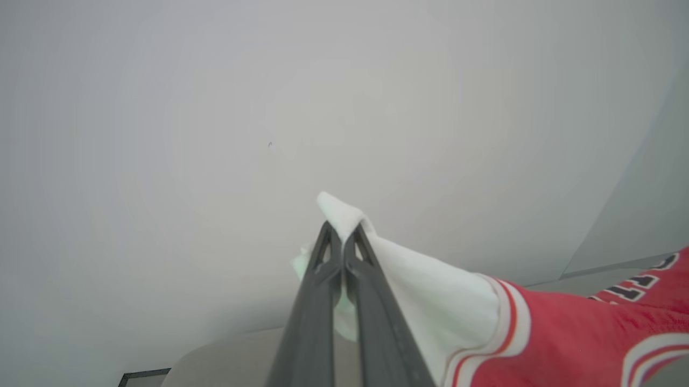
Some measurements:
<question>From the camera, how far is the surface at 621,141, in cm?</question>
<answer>Roughly 46.9 centimetres.</answer>
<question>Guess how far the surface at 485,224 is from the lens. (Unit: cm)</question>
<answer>53.4 centimetres from the camera.</answer>
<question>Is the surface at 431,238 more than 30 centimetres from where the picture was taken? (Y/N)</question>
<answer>Y</answer>
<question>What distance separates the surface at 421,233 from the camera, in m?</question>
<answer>About 0.530 metres from the camera.</answer>
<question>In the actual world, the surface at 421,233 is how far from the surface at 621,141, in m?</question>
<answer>Estimated: 0.410 metres.</answer>
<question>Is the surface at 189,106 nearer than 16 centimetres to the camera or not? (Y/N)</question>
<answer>N</answer>
